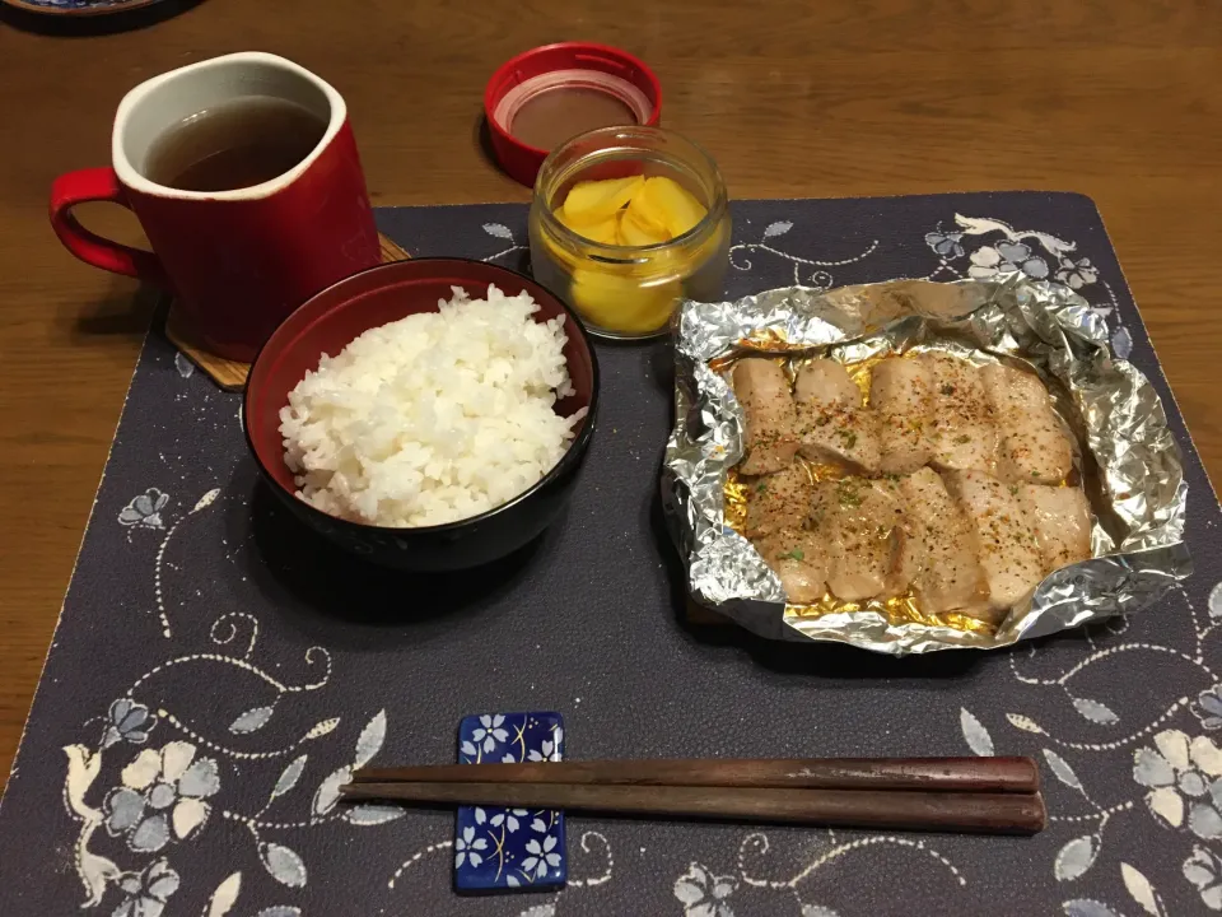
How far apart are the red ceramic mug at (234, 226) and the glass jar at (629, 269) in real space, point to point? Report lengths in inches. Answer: 5.4 in
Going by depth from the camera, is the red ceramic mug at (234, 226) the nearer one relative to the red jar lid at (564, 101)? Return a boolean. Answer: True
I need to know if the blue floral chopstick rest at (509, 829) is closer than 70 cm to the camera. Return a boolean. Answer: True
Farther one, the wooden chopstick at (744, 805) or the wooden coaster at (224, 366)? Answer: The wooden coaster
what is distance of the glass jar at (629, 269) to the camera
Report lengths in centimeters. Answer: 39.6 cm
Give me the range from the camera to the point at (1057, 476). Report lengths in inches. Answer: 15.2 in
